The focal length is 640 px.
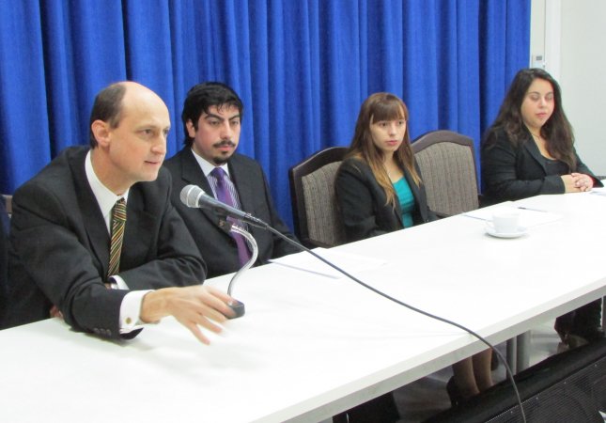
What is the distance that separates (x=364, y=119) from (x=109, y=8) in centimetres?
104

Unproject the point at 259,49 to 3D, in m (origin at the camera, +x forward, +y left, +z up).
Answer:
(2.67, 0.18, 0.68)

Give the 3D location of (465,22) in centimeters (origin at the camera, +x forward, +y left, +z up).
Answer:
(347, -89, 103)

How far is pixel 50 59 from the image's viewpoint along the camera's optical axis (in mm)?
2160

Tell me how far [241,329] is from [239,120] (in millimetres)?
1145

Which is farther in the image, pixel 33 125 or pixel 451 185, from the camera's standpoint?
pixel 451 185

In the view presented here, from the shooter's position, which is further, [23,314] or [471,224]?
[471,224]

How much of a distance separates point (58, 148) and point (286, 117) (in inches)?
40.0

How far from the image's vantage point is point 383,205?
247 centimetres

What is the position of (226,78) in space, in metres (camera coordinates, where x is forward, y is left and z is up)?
(2.61, 0.31, 0.54)

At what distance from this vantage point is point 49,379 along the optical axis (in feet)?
3.44

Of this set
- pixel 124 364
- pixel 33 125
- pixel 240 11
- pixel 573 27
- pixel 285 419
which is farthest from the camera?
pixel 573 27

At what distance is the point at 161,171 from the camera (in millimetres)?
1694

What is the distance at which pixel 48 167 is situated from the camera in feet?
4.94

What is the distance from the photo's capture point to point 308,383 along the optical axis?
3.31 feet

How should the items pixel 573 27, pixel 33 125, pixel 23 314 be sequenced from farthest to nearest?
pixel 573 27, pixel 33 125, pixel 23 314

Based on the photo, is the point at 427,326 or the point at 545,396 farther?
the point at 545,396

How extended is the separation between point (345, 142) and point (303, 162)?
0.59 m

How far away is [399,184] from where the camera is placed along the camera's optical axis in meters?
2.61

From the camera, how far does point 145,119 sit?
4.95 ft

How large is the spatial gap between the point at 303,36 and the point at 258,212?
96 centimetres

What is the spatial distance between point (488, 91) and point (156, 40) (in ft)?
6.72

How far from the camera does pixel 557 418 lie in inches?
61.3
